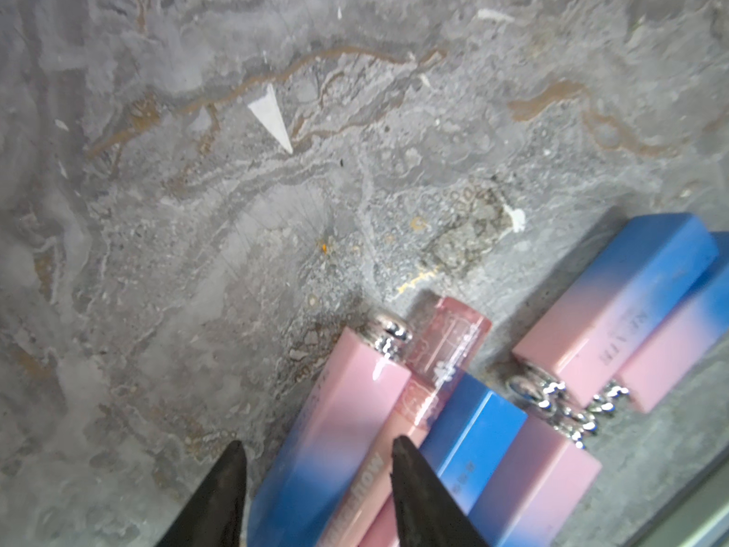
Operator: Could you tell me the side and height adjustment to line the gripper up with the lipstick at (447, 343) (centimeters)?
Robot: right 4.1; up 2.4
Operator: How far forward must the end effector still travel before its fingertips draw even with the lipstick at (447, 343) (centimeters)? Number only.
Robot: 1.7
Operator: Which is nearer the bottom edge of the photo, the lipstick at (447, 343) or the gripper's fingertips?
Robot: the gripper's fingertips
